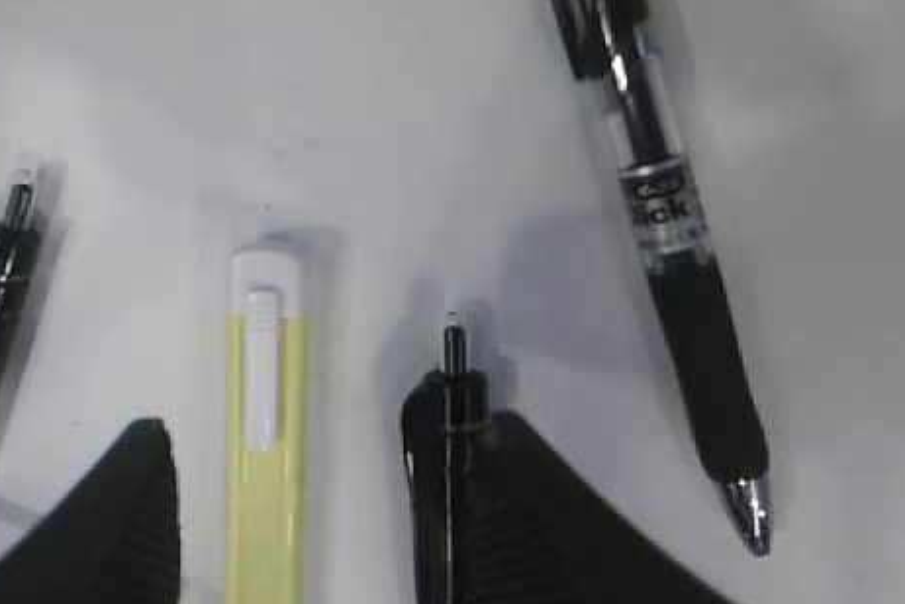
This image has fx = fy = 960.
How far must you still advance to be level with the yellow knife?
4.2 centimetres
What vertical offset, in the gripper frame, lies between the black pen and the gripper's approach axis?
5.3 centimetres down
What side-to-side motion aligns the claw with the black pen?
2.5 centimetres right
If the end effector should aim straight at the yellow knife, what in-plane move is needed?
0.8 centimetres left, then 5.2 centimetres down
